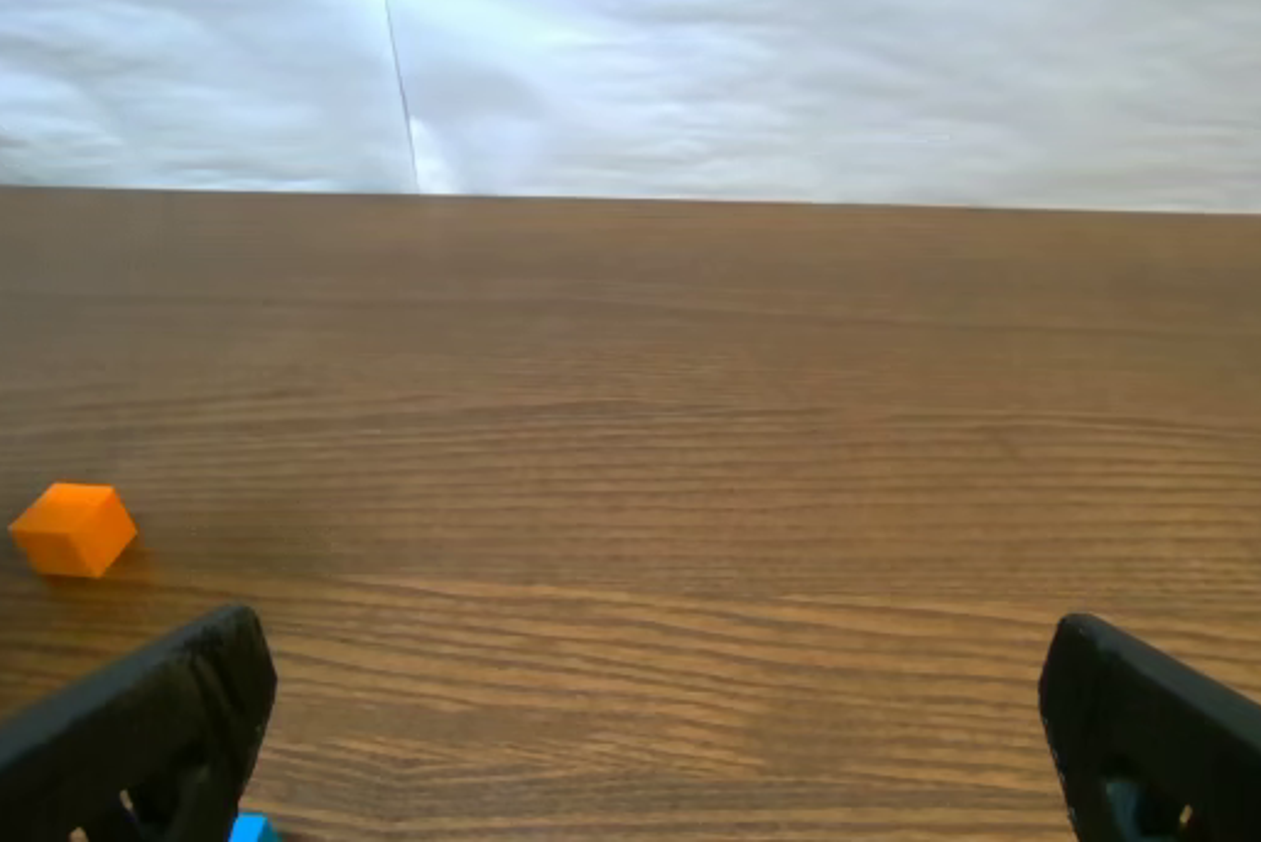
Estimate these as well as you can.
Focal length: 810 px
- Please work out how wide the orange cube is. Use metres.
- approximately 0.041 m
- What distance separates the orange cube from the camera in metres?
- approximately 0.308 m
